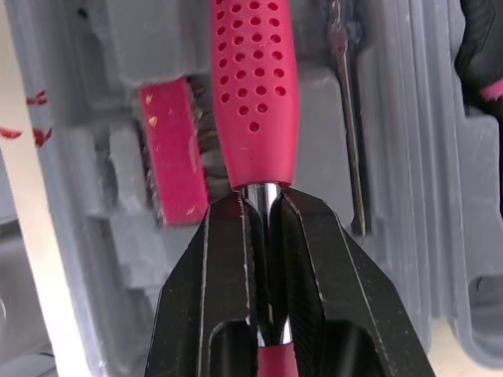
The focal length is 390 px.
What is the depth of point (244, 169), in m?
0.09
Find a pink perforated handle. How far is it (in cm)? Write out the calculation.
Position in the image: (254, 52)
Edge pixels: (212, 66), (296, 63)
Apparent span = sqrt((296 - 212)**2 + (66 - 63)**2) = 84 px
Physical span ~ 2.2 cm
Depth = focal length * physical span / apparent span = 390 * 2.2 / 84 = 10.2 cm
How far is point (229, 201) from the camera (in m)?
0.09
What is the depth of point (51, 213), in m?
0.13
